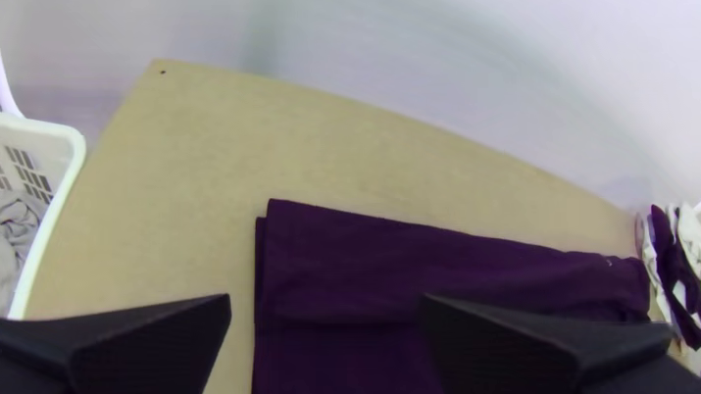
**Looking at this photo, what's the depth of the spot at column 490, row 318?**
70 millimeters

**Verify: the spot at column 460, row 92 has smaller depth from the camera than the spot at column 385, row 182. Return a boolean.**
false

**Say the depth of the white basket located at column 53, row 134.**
270 millimeters

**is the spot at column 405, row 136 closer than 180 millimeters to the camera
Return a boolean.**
false

